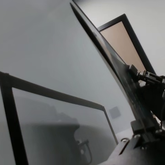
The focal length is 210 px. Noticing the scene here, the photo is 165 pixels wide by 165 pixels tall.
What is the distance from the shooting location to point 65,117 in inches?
12.09

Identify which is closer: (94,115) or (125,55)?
(94,115)

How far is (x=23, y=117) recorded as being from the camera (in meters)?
0.225

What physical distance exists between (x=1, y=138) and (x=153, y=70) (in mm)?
1550

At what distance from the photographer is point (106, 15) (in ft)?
6.050

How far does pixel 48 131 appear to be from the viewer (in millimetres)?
252

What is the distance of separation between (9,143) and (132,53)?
157.7cm

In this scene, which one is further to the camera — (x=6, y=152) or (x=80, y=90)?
(x=80, y=90)

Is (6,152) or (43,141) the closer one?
(6,152)

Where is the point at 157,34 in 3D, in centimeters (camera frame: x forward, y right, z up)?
(165.3, 60.7, 38.6)

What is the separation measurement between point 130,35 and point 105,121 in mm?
1386

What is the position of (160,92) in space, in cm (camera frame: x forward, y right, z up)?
(51.7, 19.9, -2.4)

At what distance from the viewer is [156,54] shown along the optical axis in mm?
1628

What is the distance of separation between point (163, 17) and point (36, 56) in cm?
160.5

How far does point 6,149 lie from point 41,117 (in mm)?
70

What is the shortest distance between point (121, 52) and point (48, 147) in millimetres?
1542

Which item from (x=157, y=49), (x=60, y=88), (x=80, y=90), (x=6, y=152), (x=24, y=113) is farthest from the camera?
(x=157, y=49)

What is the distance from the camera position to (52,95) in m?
0.302

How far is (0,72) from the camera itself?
22.7cm

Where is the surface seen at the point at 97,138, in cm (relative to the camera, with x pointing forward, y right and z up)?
(37.5, 2.7, -10.2)

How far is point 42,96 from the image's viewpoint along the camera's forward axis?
276mm

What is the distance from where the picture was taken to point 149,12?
5.618 feet

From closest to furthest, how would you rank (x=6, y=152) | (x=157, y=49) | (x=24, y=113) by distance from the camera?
(x=6, y=152) < (x=24, y=113) < (x=157, y=49)
